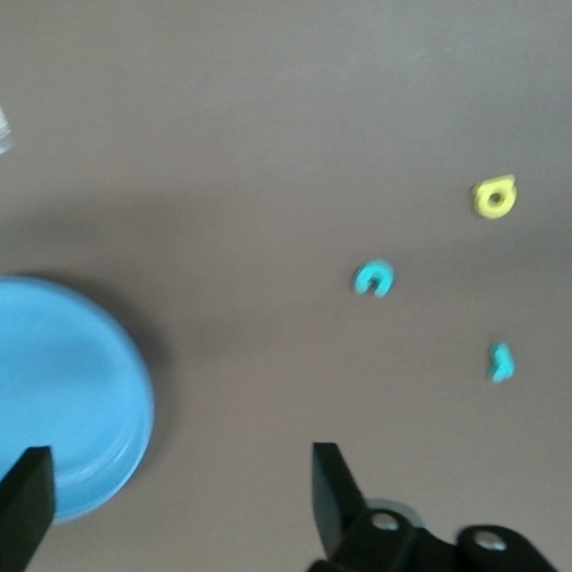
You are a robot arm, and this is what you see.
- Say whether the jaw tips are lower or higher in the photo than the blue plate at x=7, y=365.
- Lower
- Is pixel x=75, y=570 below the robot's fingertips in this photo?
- Yes
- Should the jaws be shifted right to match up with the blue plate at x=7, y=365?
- No
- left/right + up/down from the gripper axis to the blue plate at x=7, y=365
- Left: 5.9 in; down: 1.3 in
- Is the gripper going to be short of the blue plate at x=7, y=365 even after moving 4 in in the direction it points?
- Yes
